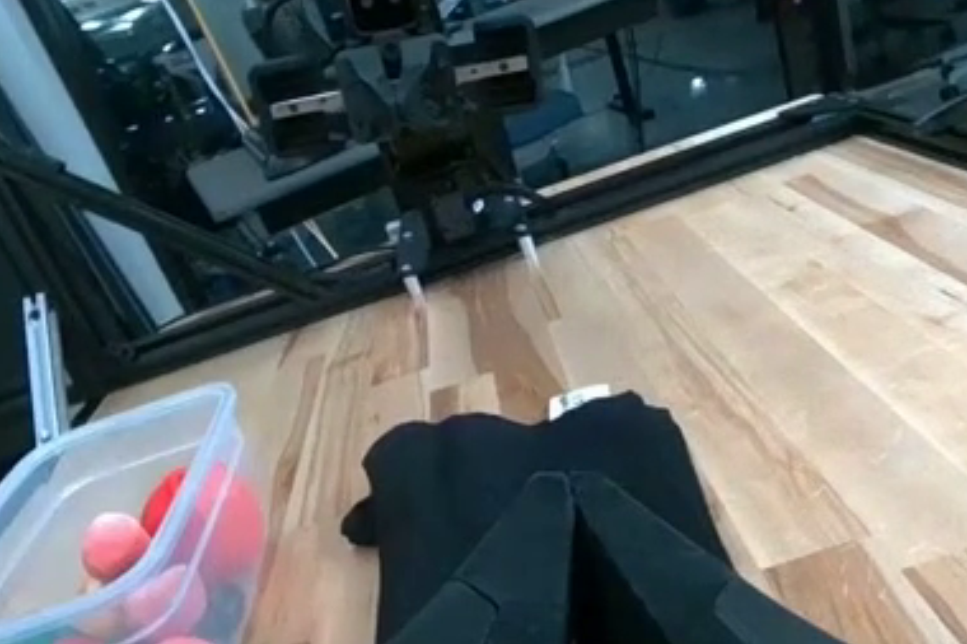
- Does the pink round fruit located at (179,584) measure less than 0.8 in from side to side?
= No
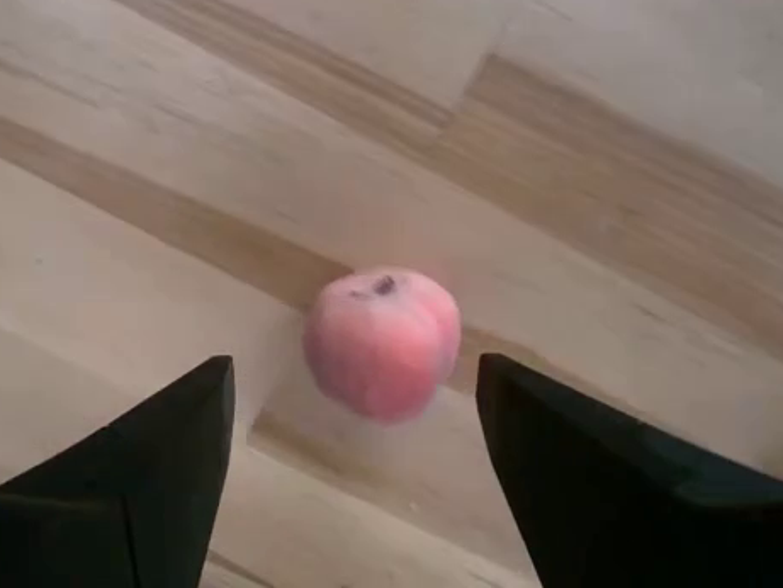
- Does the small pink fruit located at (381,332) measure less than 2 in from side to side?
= Yes
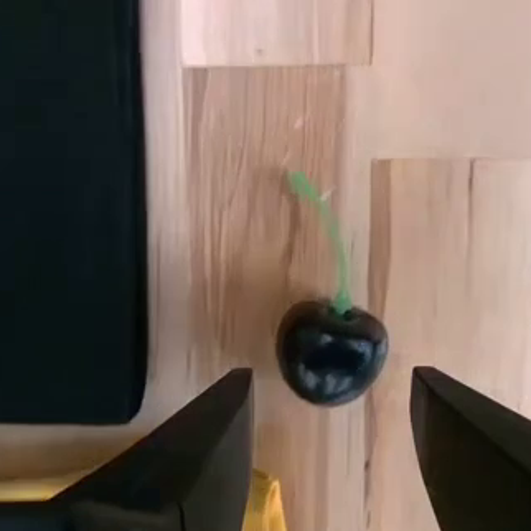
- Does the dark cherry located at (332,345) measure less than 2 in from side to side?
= Yes
